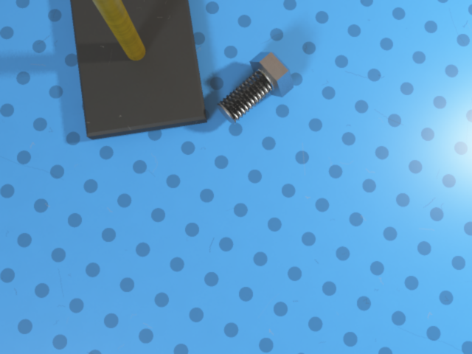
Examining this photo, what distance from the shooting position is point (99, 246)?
0.281 meters

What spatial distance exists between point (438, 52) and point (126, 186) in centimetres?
26.3

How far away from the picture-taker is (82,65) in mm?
279

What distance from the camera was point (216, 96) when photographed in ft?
0.965

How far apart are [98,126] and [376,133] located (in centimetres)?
20.7

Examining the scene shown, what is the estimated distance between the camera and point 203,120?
28.3 centimetres

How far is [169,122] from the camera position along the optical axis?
27.7cm

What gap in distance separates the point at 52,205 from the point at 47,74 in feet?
0.328

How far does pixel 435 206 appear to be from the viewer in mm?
289

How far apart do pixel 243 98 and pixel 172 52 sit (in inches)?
2.51

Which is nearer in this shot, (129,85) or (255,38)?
(129,85)

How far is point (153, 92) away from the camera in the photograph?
0.913 feet

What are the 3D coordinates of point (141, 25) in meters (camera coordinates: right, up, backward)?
(-0.070, 0.112, -0.283)

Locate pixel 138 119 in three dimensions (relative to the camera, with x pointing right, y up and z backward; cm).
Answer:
(-7.0, 4.1, -27.6)

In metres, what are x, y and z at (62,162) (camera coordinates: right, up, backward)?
(-0.130, 0.011, -0.287)

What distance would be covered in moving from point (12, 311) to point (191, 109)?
0.194 meters

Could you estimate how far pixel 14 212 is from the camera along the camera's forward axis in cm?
28.3

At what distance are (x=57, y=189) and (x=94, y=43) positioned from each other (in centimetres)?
11.1

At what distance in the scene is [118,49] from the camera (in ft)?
0.922
